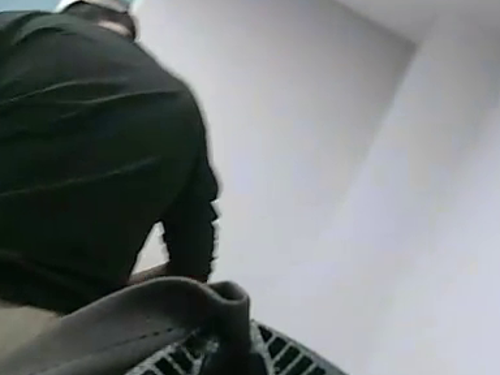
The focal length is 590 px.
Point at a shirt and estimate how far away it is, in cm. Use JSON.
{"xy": [43, 145], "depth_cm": 74.7}
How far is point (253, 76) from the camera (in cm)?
203.4
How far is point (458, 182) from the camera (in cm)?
168.5
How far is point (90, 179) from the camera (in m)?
0.762
